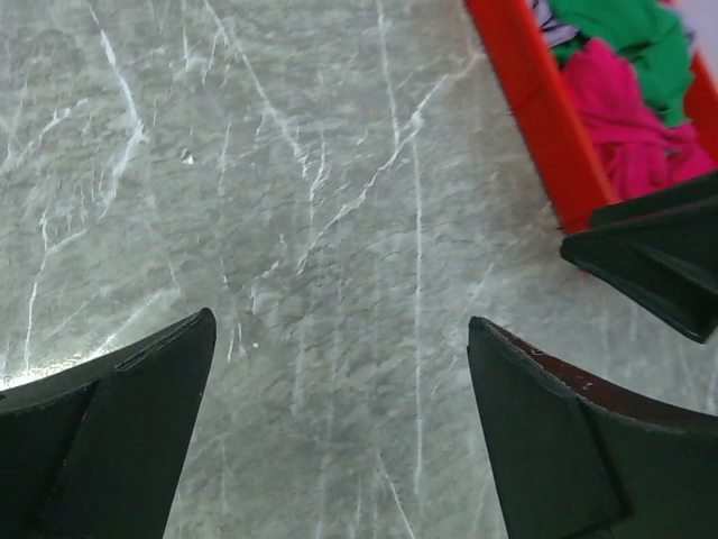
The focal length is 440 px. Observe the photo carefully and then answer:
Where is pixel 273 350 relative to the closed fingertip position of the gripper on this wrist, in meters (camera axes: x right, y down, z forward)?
(-0.059, 0.043, 0.188)

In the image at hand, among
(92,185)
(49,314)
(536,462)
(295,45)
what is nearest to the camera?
(536,462)

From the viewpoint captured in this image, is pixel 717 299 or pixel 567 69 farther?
pixel 567 69

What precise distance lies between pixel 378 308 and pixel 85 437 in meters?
0.308

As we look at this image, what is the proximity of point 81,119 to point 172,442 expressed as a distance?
0.313 metres

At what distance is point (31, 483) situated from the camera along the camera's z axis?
6.7 centimetres

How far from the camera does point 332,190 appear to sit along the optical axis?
0.395 meters

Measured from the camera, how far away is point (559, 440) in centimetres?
8.1

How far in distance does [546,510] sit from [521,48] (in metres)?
0.500

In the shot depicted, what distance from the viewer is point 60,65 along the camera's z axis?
336 mm

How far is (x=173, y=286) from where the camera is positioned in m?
0.323

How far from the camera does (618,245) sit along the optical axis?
0.724 ft

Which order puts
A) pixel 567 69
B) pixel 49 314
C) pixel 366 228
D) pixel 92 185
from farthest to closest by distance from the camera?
1. pixel 567 69
2. pixel 366 228
3. pixel 92 185
4. pixel 49 314

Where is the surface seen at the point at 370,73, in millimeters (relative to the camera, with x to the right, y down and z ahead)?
(14, -204, 449)

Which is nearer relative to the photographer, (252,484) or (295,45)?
(252,484)

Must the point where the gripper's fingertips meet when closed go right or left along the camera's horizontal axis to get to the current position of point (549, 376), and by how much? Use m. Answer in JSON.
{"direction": "right", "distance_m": 0.046}

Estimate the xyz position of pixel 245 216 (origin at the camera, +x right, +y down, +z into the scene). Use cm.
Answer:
(-9.2, -4.6, 35.9)

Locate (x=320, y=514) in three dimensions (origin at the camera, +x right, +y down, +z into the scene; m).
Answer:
(-0.027, 0.177, 0.318)

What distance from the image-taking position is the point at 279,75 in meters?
0.408

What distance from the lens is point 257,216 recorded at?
363mm

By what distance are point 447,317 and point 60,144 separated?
34.1cm

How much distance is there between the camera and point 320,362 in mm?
349

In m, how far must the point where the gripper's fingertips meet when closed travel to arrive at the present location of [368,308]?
0.229

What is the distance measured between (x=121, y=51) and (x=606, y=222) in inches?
15.34

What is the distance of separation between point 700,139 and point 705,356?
27.9 cm

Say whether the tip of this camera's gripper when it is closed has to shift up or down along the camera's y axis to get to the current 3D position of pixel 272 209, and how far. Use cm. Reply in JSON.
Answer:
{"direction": "up", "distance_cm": 7.0}

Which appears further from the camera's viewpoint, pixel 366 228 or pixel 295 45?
pixel 295 45
